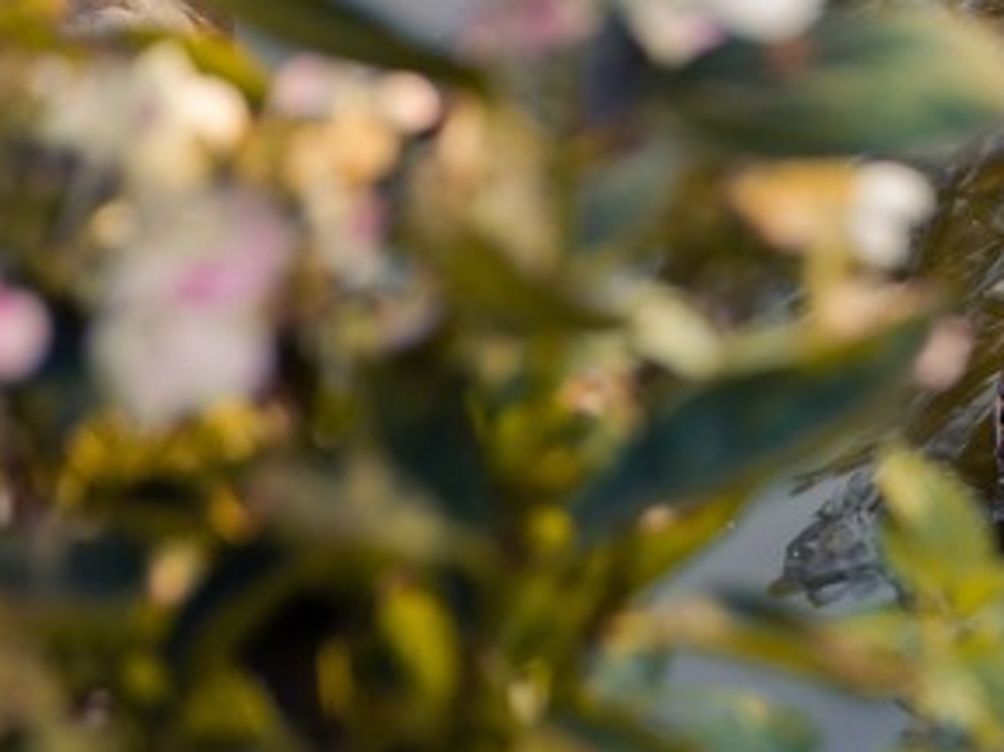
The z-distance from the camera to the surface at 71,152 is 110.0 cm.
The distance between the lens and the surface at 190,585 is 112.8 cm.
The green leaf seen at 750,428 is at a depth of 110.2 cm.
